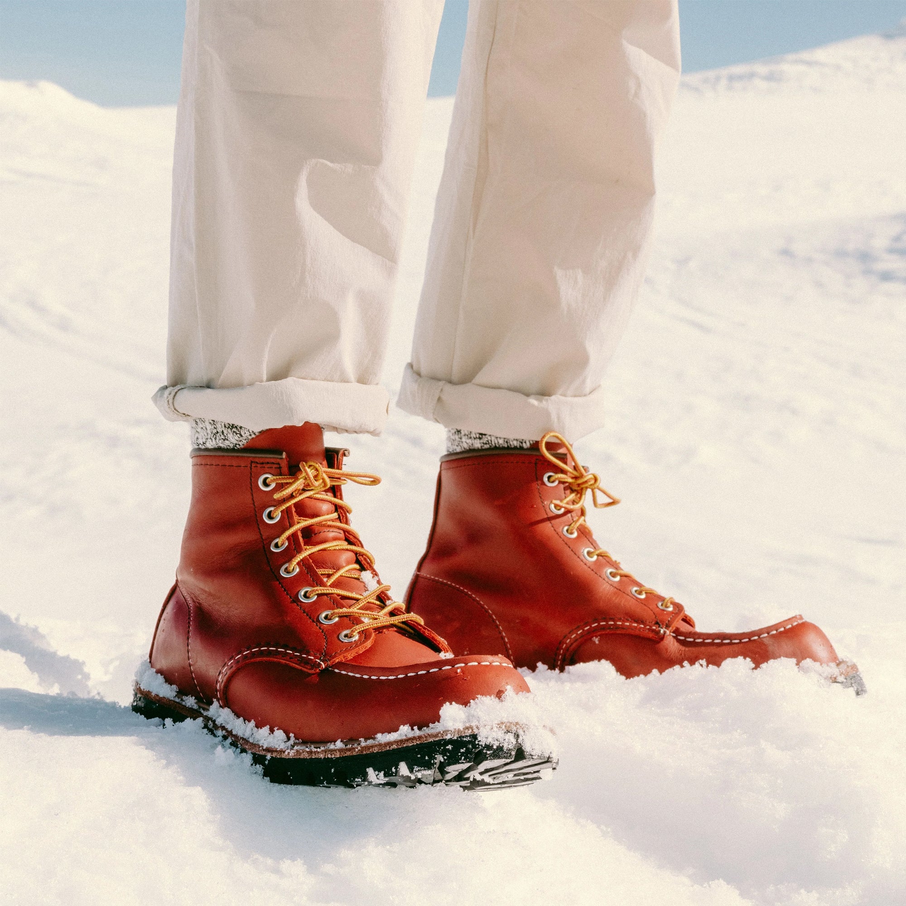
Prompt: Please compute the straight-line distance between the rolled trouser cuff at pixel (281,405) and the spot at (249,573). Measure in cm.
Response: 11.2 cm.

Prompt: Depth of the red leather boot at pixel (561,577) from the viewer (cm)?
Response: 99.2 cm.

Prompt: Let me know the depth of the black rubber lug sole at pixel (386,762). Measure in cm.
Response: 78.5 cm.

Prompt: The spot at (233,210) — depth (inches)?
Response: 33.5 in.

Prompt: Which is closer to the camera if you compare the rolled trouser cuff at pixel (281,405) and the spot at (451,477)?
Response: The rolled trouser cuff at pixel (281,405).

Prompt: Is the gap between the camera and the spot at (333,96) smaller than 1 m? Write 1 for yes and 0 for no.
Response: 1

